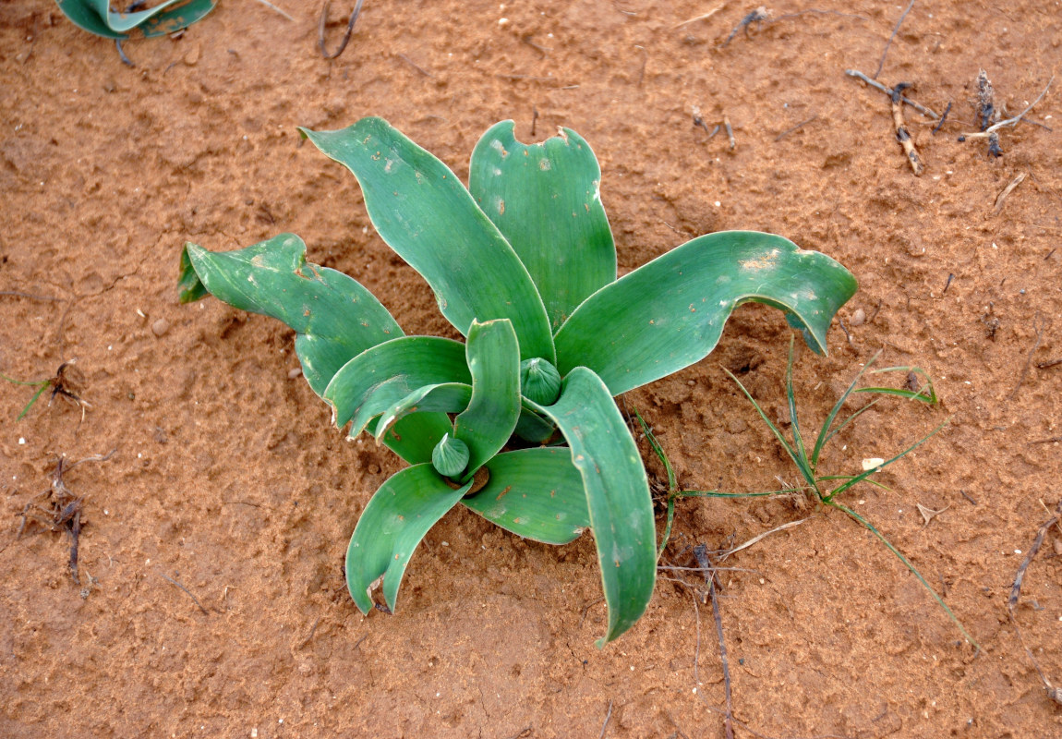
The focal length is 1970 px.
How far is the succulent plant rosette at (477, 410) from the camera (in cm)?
80.0
